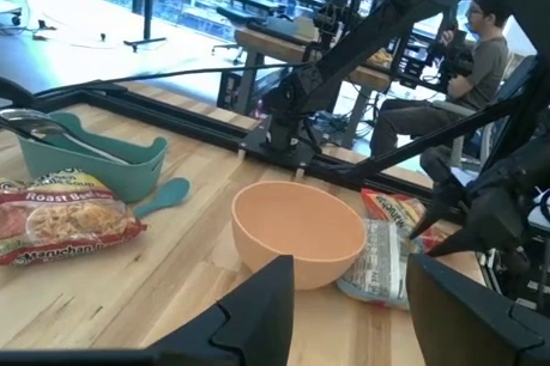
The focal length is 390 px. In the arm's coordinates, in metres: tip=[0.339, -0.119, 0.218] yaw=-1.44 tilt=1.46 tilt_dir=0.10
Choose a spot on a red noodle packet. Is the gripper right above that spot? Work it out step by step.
Red noodle packet: pixel (53, 213)
Going straight down, the gripper lands: below the picture
Offset right in the picture ≈ -0.220 m
Offset up in the picture ≈ 0.226 m
Picture right, in the arm's axes = (cos(yaw), sin(yaw)) = (cos(-1.44), sin(-1.44)) = (0.130, -0.991)
Picture up, in the arm's axes = (-sin(yaw), cos(yaw)) = (0.991, 0.130)
Move = offset right · picture right + offset up · picture up = -0.220 · (0.130, -0.991) + 0.226 · (0.991, 0.130) = (0.195, 0.247) m
Goal = tip + move = (0.339, -0.119) + (0.195, 0.247) = (0.534, 0.128) m
Length of the move = √(0.195² + 0.247²) = 0.315 m
Lined up (within 0.02 m)? 0.315 ≥ 0.02, so no
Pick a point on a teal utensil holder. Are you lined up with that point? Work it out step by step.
Teal utensil holder: pixel (91, 157)
Going straight down, the gripper lands: below the picture
Offset right in the picture ≈ -0.236 m
Offset up in the picture ≈ 0.323 m
Picture right, in the arm's axes = (cos(yaw), sin(yaw)) = (cos(-1.44), sin(-1.44)) = (0.130, -0.991)
Picture up, in the arm's axes = (-sin(yaw), cos(yaw)) = (0.991, 0.130)
Move = offset right · picture right + offset up · picture up = -0.236 · (0.130, -0.991) + 0.323 · (0.991, 0.130) = (0.289, 0.276) m
Goal = tip + move = (0.339, -0.119) + (0.289, 0.276) = (0.628, 0.157) m
Length of the move = √(0.289² + 0.276²) = 0.400 m
Lined up (within 0.02 m)? 0.400 ≥ 0.02, so no
